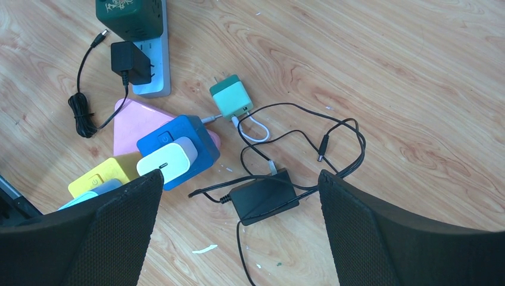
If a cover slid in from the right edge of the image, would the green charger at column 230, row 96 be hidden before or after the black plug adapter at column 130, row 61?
before
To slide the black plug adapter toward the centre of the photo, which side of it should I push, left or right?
left
